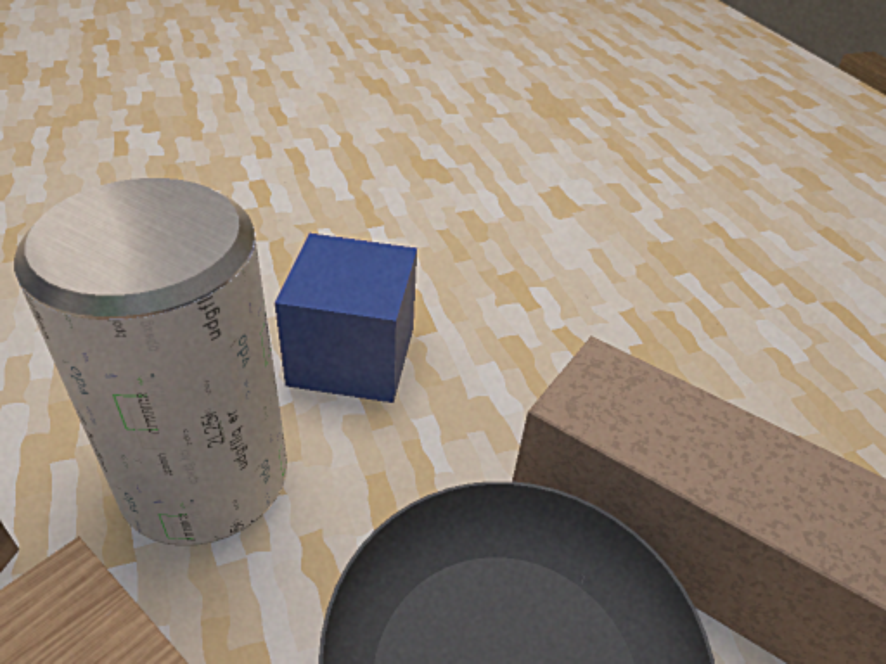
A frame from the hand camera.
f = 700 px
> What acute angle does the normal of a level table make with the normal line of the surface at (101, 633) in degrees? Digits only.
0
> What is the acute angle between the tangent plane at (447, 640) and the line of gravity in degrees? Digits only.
90
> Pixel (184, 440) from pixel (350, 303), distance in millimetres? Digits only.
96
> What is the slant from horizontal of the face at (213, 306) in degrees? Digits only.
90
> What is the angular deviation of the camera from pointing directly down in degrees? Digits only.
47
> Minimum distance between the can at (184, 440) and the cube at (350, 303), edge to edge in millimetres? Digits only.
24
